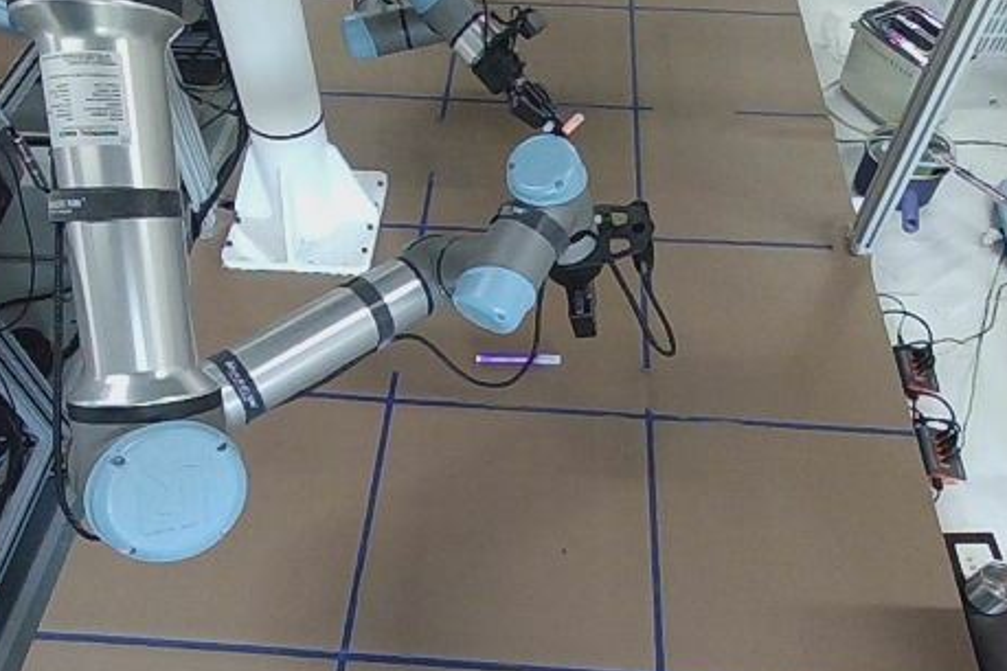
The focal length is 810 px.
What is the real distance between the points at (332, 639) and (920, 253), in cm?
132.9
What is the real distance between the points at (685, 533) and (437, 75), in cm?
118.9
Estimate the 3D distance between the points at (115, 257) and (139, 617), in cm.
62.0
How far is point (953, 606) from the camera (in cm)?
106.1
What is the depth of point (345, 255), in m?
1.413
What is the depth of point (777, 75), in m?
1.777
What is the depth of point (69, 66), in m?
0.557
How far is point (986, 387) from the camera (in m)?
1.402
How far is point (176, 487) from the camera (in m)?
0.617
